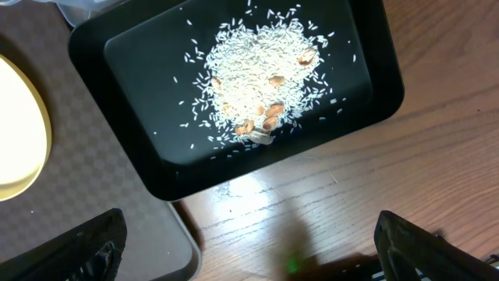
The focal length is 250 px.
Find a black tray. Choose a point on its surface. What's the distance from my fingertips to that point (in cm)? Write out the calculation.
Where the fingertips would meet: pixel (246, 232), depth ≈ 9.5 cm
Black tray: pixel (129, 45), depth ≈ 25.8 cm
Ahead = object depth - fingertip depth = 25.8 - 9.5 = 16.3 cm
Right of the fingertips ≈ -12.1 cm
Down from the fingertips ≈ -13.1 cm
Distance = sqrt(ahead^2 + right^2 + down^2) = sqrt(16.3^2 + (-12.1)^2 + (-13.1)^2) = 24.2 cm
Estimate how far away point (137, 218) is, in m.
0.32
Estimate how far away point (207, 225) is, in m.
0.32
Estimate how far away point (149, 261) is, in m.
0.34
